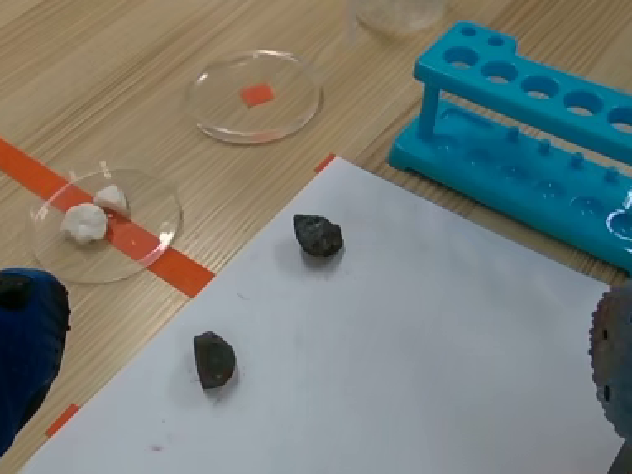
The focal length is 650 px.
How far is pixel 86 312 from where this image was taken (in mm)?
349

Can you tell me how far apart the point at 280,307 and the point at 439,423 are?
10.2cm

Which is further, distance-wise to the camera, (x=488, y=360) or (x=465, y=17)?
(x=465, y=17)

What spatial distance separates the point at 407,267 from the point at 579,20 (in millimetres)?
274

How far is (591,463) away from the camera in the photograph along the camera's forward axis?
29.7cm

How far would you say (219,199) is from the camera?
0.403 m

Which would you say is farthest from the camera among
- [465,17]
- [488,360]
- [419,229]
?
[465,17]

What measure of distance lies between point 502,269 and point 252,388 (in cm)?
15.3

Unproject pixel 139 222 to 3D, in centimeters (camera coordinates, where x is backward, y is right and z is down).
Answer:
(-38.9, -10.7, -0.9)

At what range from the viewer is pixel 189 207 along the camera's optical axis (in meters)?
0.399

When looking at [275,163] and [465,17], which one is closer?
[275,163]

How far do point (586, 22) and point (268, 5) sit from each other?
0.241 m

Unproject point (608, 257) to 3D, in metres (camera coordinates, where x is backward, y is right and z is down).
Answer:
(-0.366, 0.157, 0.012)

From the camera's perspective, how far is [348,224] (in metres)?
0.388

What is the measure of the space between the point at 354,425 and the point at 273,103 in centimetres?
24.3

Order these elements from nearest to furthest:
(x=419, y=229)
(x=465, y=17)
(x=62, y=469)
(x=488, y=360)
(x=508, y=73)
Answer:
(x=62, y=469) → (x=488, y=360) → (x=508, y=73) → (x=419, y=229) → (x=465, y=17)

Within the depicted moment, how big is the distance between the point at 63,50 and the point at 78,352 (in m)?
0.280

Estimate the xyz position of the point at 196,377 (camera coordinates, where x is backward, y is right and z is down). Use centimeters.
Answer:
(-32.3, -6.1, 7.1)

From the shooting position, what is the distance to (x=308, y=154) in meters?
0.428

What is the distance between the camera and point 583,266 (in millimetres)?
369

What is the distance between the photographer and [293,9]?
0.536 meters

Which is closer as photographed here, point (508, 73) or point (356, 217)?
point (508, 73)

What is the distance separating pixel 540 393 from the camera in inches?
12.54
